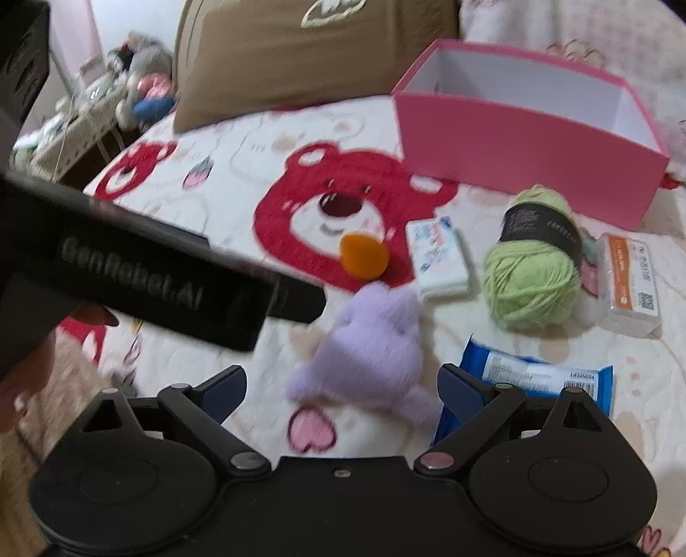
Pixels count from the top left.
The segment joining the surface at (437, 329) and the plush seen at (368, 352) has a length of 7 centimeters.
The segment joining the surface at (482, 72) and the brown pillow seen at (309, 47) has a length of 30 centimeters.
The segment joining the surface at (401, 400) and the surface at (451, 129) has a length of 25 centimeters.
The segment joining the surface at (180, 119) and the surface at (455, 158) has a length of 64 centimeters.
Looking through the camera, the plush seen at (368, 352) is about 21 centimeters away.
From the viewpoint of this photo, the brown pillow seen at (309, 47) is 45 centimeters away.
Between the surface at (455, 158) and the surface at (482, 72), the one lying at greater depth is the surface at (482, 72).
